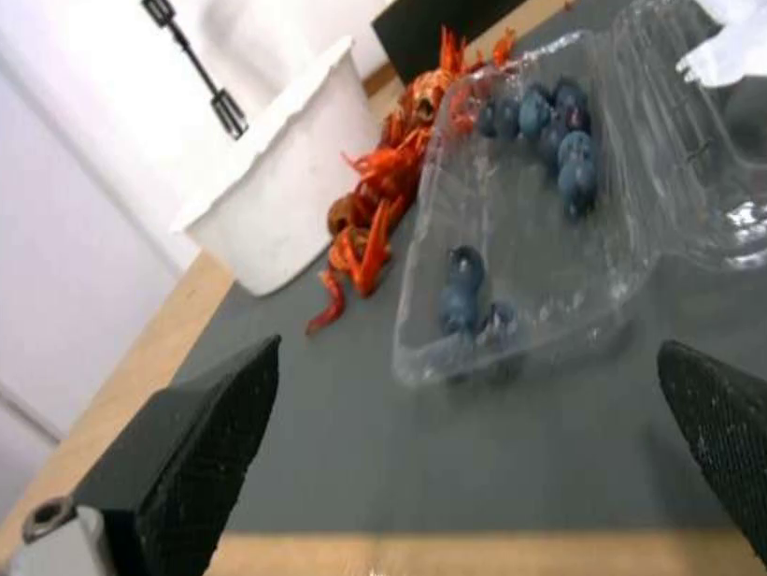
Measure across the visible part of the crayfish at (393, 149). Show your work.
Actual size: about 29.8 cm
Edge pixels: (306, 330), (450, 31)
Apparent size = sqrt((450 - 306)^2 + (330 - 31)^2) = 332 px
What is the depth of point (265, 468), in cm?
27.7
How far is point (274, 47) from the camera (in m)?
0.833
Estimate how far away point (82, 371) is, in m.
1.036
